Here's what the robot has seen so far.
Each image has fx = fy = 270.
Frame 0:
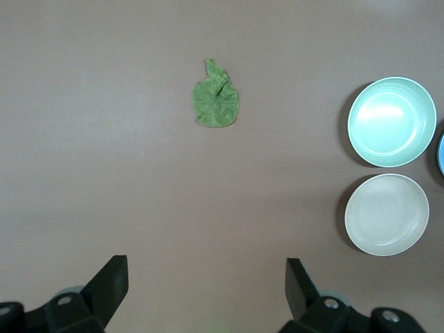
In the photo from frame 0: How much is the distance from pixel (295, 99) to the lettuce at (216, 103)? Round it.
Close to 18 centimeters.
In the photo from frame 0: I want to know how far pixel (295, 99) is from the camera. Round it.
Around 61 centimeters.
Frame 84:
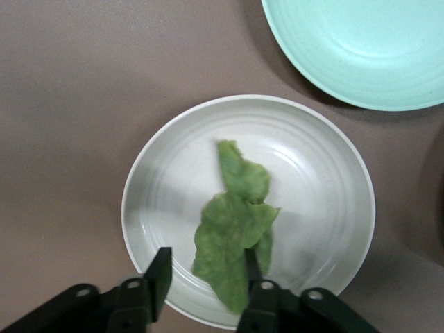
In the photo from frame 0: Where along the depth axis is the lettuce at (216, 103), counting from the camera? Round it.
60 centimeters or so.
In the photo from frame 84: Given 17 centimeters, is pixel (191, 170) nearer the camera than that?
No
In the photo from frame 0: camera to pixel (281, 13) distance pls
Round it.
58 centimeters.
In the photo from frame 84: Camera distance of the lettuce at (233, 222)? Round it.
21 centimeters or so.
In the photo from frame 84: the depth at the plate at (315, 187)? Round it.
It's 22 centimeters away.
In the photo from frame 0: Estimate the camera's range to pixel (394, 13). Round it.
Depth: 59 centimeters.
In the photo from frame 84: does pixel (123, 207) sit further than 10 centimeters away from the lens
Yes
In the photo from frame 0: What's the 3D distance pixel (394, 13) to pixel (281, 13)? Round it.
Best guess: 25 centimeters.
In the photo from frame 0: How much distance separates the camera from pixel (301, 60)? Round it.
Approximately 60 centimeters.
